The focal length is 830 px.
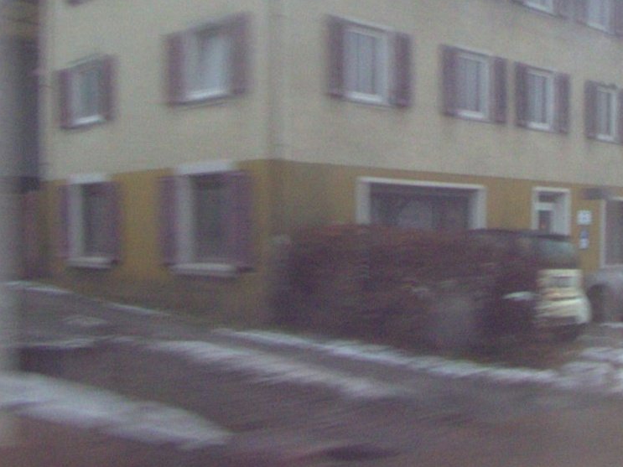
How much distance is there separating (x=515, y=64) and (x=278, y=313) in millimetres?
7337

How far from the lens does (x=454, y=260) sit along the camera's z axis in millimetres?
9862

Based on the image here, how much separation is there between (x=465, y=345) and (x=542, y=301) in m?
1.03

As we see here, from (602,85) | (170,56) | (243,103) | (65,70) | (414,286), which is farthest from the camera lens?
(602,85)

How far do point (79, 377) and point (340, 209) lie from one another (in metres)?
6.73

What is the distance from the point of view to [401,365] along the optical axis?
9283 mm

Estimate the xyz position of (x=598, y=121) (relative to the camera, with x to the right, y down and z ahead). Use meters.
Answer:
(6.35, -2.38, 18.17)

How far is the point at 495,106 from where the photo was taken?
52.2 ft

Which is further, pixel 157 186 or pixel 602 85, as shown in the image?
pixel 602 85

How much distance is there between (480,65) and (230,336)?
7.86 m

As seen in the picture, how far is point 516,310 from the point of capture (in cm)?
935

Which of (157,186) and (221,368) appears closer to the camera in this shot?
(221,368)

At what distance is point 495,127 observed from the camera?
1592 cm

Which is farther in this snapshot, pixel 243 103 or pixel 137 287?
pixel 137 287

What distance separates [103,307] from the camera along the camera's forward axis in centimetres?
1420

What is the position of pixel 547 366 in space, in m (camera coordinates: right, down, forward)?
(2.57, 1.39, 8.93)

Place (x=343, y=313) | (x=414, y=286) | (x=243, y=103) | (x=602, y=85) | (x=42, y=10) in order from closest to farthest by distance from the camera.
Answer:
(x=42, y=10)
(x=414, y=286)
(x=343, y=313)
(x=243, y=103)
(x=602, y=85)

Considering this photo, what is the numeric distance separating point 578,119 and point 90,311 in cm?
1085

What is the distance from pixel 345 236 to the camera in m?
11.3

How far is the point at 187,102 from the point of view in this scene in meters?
14.1

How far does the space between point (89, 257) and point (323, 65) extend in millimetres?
6456

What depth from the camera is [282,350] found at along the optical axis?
10167mm

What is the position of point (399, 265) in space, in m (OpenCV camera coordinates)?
(1.08, 0.39, 10.29)
